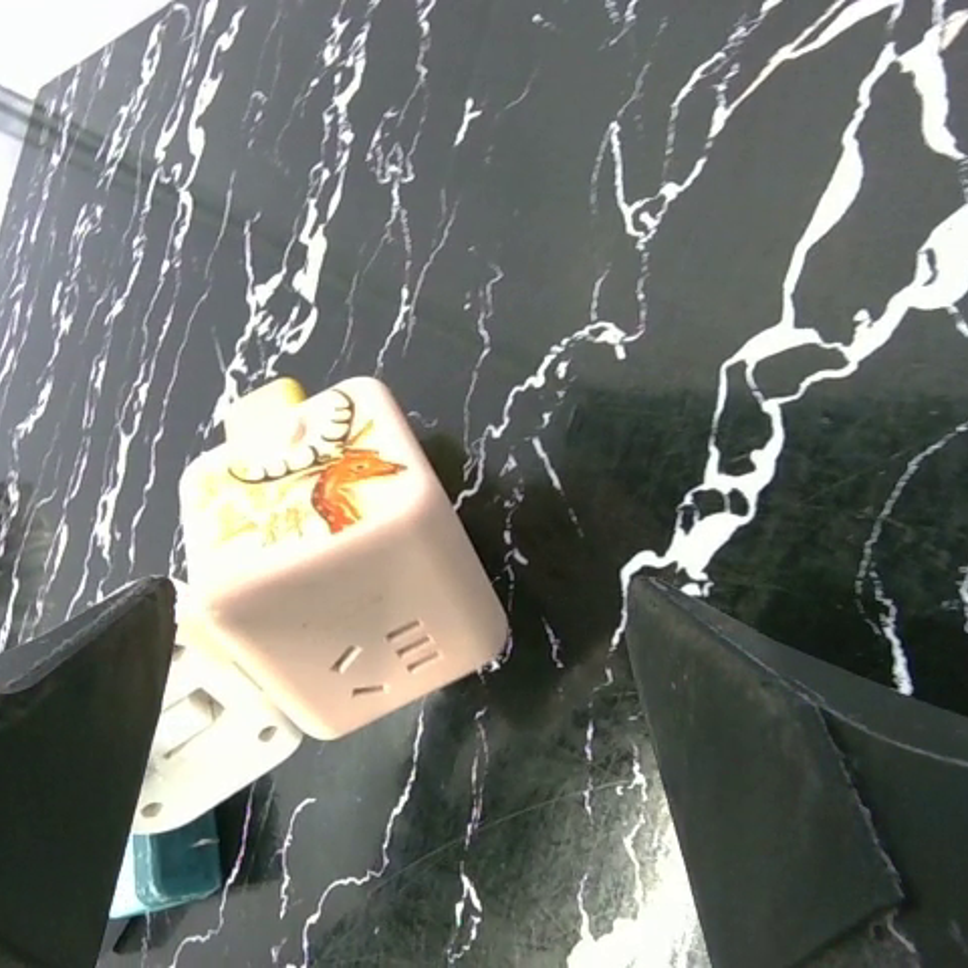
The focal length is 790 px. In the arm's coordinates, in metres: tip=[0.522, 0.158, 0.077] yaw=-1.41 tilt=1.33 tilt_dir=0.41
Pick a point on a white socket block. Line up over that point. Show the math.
White socket block: at (339, 583)
Where the gripper would land: (583, 635)
Offset right in the picture ≈ -0.014 m
Offset up in the picture ≈ 0.004 m
Picture right, in the arm's axes = (cos(yaw), sin(yaw)) = (cos(-1.41), sin(-1.41)) = (0.160, -0.987)
Picture up, in the arm's axes = (-sin(yaw), cos(yaw)) = (0.987, 0.160)
Move = offset right × picture right + offset up × picture up = -0.014 × (0.160, -0.987) + 0.004 × (0.987, 0.160) = (0.002, 0.014) m
Goal = tip + move = (0.522, 0.158) + (0.002, 0.014) = (0.524, 0.172) m
Distance to move = √(0.002² + 0.014²) = 0.014 m
Lined up before the move (within 0.02 m)? 0.014 < 0.02, so yes
